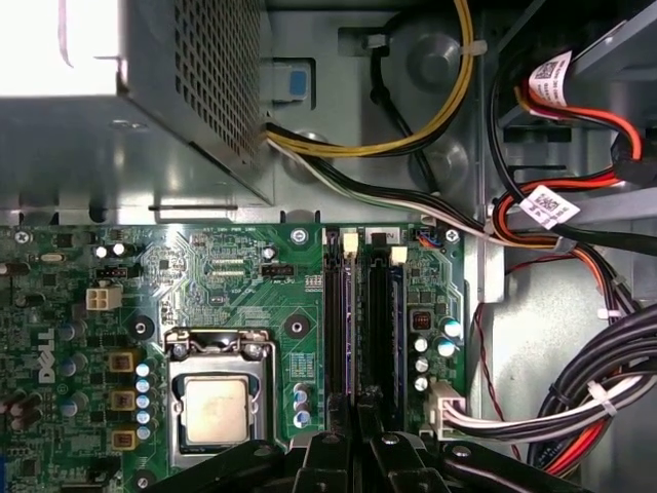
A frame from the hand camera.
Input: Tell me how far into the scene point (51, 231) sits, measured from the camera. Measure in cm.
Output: 19.4
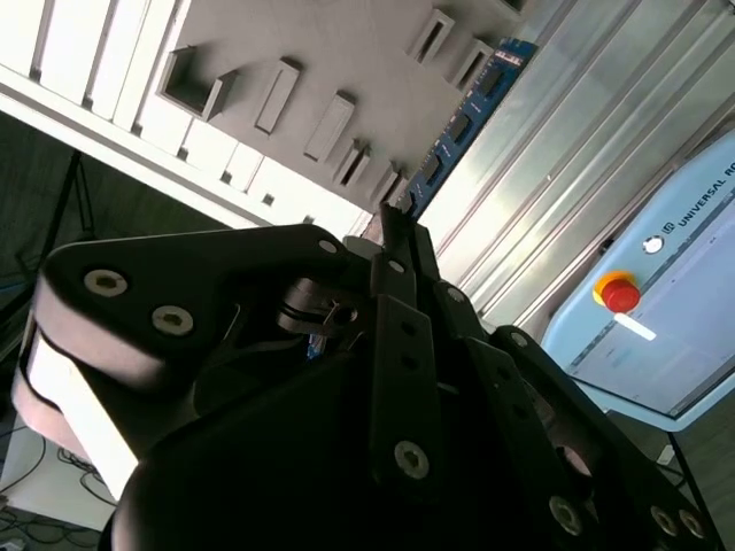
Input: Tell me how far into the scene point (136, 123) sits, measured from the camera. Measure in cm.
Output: 37.1
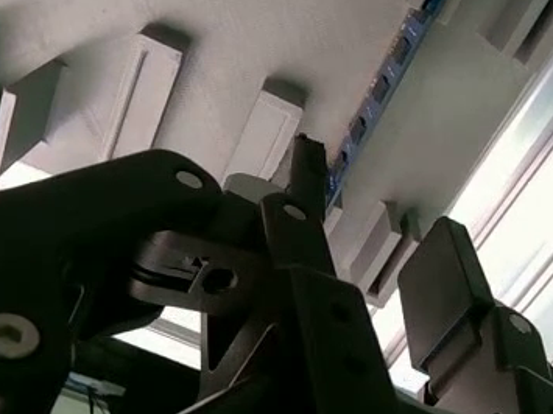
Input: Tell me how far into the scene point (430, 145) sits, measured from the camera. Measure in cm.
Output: 24.6
